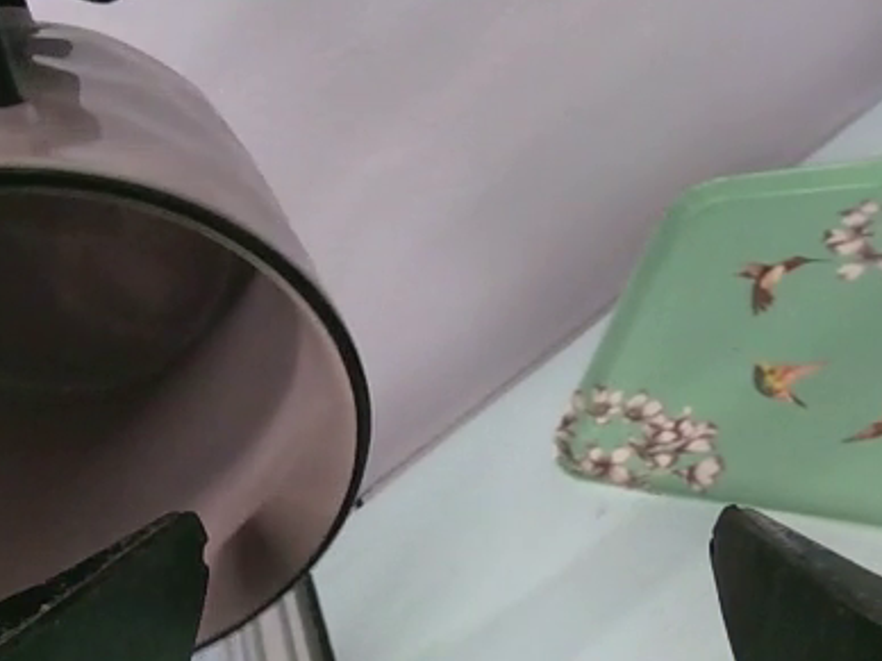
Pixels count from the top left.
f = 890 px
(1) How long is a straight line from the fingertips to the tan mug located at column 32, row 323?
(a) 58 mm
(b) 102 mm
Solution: (b) 102 mm
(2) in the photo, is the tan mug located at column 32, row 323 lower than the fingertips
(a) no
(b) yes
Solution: (a) no
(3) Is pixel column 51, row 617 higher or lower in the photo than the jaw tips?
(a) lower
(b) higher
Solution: (a) lower
